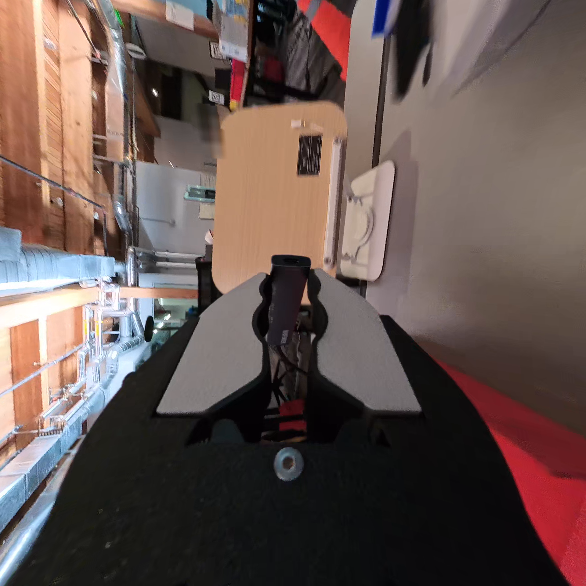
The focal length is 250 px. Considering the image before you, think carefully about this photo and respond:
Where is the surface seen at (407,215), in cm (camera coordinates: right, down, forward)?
(19.6, -13.2, 42.1)

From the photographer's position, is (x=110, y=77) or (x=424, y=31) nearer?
(x=424, y=31)

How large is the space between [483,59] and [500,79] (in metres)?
0.044

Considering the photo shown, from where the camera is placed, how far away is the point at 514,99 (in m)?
0.273

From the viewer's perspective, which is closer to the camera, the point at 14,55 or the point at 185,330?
the point at 185,330

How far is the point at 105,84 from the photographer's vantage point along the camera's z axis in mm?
4677

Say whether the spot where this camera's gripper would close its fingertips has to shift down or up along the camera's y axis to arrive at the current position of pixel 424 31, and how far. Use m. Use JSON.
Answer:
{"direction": "up", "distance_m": 0.107}

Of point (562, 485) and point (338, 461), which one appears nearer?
point (338, 461)

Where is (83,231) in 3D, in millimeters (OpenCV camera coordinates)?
(-3641, -1074, 4272)

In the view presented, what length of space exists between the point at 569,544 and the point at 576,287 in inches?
7.90

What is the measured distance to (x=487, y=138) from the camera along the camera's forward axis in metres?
0.300

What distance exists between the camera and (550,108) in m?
0.243

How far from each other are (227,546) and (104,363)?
5.688 metres

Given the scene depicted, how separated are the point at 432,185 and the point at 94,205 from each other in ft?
18.700

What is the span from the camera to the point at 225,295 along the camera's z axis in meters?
0.105

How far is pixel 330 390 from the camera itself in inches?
2.67

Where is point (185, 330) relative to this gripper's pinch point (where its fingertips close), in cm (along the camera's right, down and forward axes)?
(-3.6, 2.3, -5.6)

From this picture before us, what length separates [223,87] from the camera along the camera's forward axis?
4399 millimetres

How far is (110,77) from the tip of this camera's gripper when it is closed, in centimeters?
654.7

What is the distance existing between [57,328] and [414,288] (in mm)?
5506

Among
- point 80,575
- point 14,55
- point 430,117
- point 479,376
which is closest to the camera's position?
point 80,575

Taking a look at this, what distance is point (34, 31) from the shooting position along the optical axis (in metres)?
2.918

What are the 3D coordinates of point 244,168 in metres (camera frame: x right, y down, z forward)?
(-0.089, -0.228, 0.449)

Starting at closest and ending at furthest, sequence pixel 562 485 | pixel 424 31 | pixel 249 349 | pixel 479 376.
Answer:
pixel 249 349 → pixel 424 31 → pixel 562 485 → pixel 479 376

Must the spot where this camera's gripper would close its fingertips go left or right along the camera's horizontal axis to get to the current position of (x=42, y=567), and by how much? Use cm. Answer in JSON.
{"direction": "left", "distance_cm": 3.9}

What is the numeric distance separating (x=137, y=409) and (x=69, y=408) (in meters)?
5.456

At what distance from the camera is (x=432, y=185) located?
0.373m
